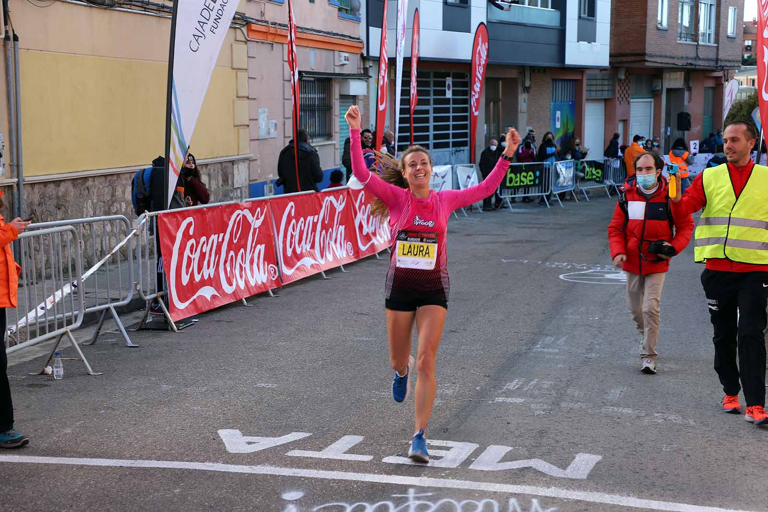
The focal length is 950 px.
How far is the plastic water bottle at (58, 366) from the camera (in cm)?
741.4
